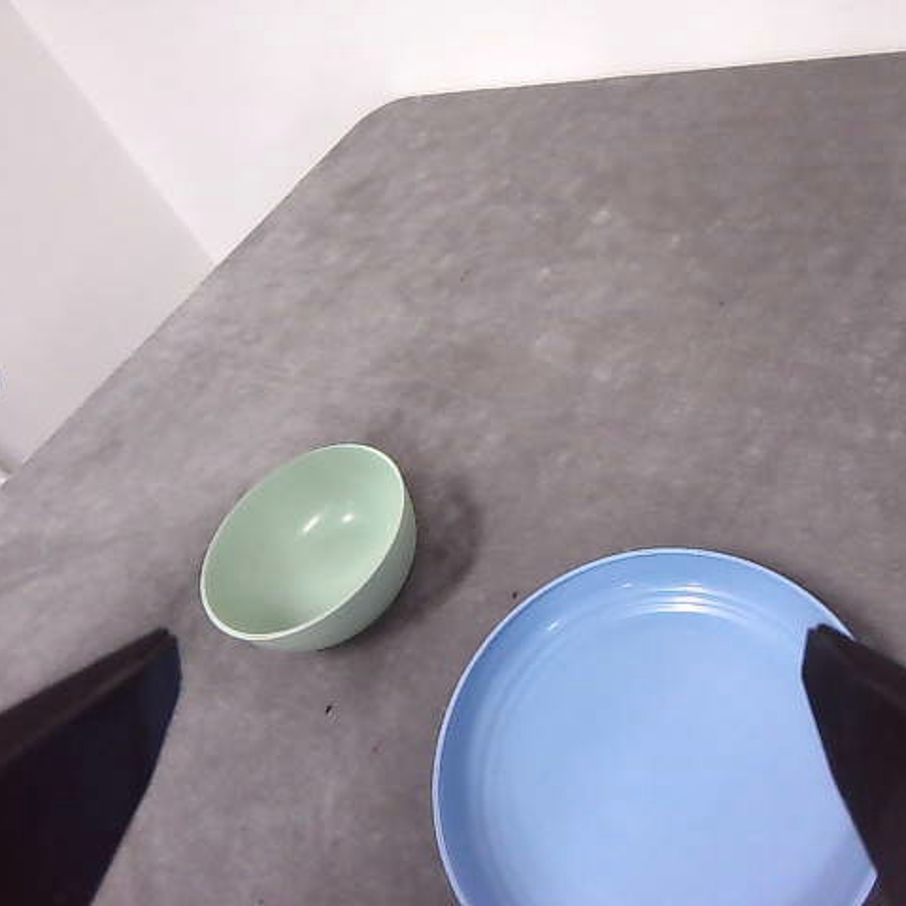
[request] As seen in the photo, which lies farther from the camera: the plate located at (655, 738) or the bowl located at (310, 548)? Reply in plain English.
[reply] The bowl, it's more distant.
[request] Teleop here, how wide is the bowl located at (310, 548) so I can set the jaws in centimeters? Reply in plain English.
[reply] Roughly 13.3 centimetres.
